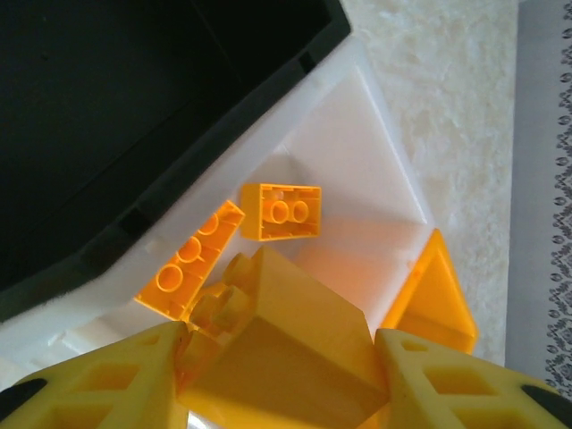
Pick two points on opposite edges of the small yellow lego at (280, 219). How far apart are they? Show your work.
True span ≈ 3.1 cm
Opposite edges: (280, 185), (280, 239)
Apparent span = 239 - 185 = 54 px
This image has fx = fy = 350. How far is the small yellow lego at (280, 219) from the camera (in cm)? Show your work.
Depth = focal length × true span / apparent span = 350 × 3.1 / 54 = 20.1 cm
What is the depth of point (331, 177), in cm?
22.3
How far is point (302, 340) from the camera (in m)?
0.073
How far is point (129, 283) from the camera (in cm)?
10.2
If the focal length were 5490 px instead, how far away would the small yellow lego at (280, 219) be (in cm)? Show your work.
Depth = focal length × true span / apparent span = 5490 × 3.1 / 54 = 315.2 cm
